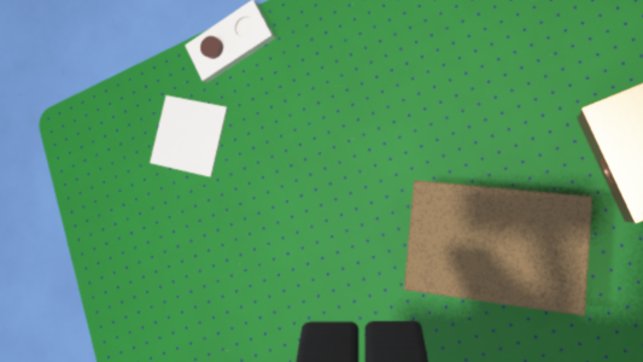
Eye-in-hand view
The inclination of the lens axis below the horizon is 70 degrees.
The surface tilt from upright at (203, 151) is 90 degrees.
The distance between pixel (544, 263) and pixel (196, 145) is 28.0 centimeters.
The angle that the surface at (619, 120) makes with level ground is 0 degrees.
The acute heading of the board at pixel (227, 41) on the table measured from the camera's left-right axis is 29 degrees.
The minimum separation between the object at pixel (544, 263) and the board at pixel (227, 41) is 16.6 centimeters.
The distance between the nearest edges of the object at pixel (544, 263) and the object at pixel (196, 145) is 16.9 centimeters.
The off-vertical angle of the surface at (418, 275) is 90 degrees.
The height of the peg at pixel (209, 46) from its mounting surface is 0.6 centimeters.
